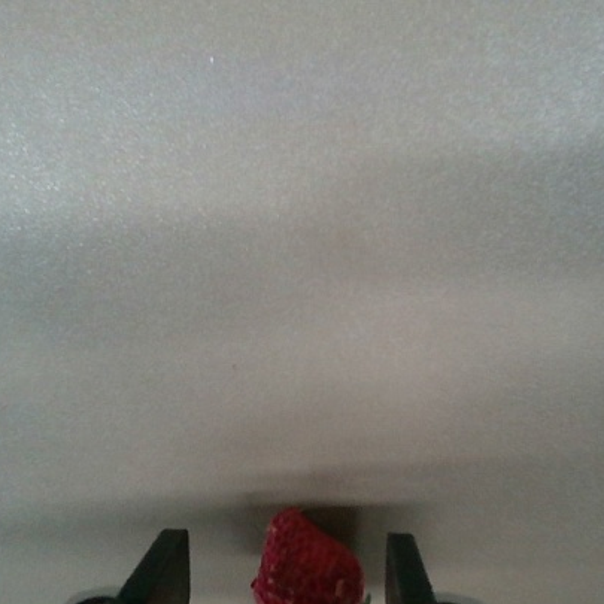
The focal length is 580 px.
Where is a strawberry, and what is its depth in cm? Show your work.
Location: (309, 582)
Edges: (255, 598), (351, 553)
Span in the image = √((351 - 255)² + (598 - 553)²) = 106 px
Physical span ≈ 2.8 cm
Depth = focal length × physical span / span in the image = 580 × 2.8 / 106 = 15.3 cm
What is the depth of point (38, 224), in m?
0.151
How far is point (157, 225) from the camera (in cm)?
14.8
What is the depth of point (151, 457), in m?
0.168
